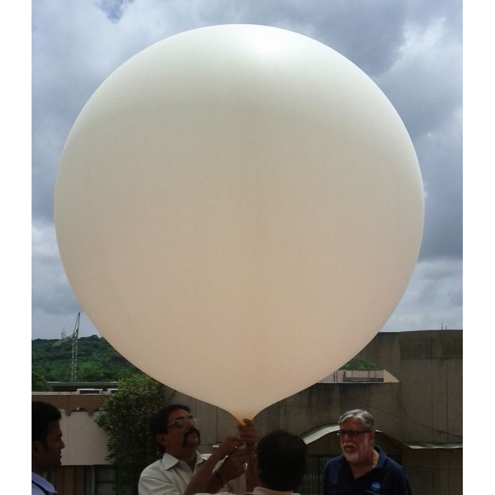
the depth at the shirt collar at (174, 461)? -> Its depth is about 326 centimeters.
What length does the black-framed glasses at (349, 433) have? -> Around 14 centimeters long.
